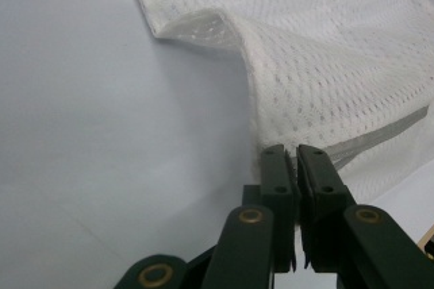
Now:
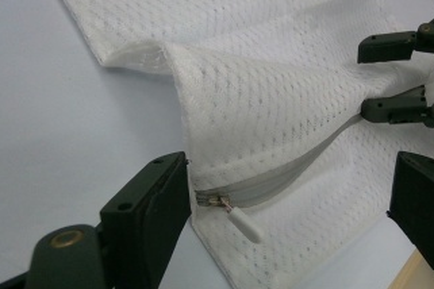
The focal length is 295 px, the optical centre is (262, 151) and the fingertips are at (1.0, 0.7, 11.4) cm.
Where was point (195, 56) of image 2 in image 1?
[258, 29]
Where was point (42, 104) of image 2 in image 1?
[99, 68]
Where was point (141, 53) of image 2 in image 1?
[195, 24]
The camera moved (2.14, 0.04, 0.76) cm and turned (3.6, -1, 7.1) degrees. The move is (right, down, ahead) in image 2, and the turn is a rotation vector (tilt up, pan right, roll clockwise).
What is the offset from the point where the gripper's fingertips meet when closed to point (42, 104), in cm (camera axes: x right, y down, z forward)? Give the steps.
Match in image 1: (99, 68)
Lens distortion: small
Without the rotation = (99, 68) rotated by (-3.6, 1, -7.1) degrees = (100, 108)
Parallax in x = 100 − 42 = 58 px
Pixels from centre = 100 − 262 = -162 px
Depth = (focal length × move right − pixels from centre × move ahead) / parallax = (295 × 2.14 − (-162) × 0.76) / 58 = (631.3 − (-123.12)) / 58 = 754.42 / 58 = 13.0 cm
Right of the camera = (x − centre x) × depth / focal length = (42 − 262) × 13.0 / 295 = -9.7 cm
Down from the camera = (y − centre y) × depth / focal length = (104 − 151) × 13.0 / 295 = -2.1 cm
Offset = (right, down, depth) − fingertips = (-9.7, -2.1, 13.0) − (1.0, 0.7, 11.4) = (-10.7, -2.8, 1.6) cm
If I closed now, would that point be between the fingertips? no
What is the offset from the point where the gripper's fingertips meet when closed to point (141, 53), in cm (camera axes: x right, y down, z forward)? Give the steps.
Match in image 1: (195, 24)
Lens distortion: small
Without the rotation = (195, 24) rotated by (-3.6, 1, -7.1) degrees = (188, 54)
Parallax in x = 188 − 141 = 47 px
Pixels from centre = 188 − 262 = -74 px
Depth = (focal length × move right − pixels from centre × move ahead) / parallax = (295 × 2.14 − (-74) × 0.76) / 47 = (631.3 − (-56.24)) / 47 = 687.54 / 47 = 14.6 cm
Right of the camera = (x − centre x) × depth / focal length = (141 − 262) × 14.6 / 295 = -6.0 cm
Down from the camera = (y − centre y) × depth / focal length = (53 − 151) × 14.6 / 295 = -4.9 cm
Offset = (right, down, depth) − fingertips = (-6.0, -4.9, 14.6) − (1.0, 0.7, 11.4) = (-7.0, -5.6, 3.2) cm
If I closed now, would that point be between the fingertips? no
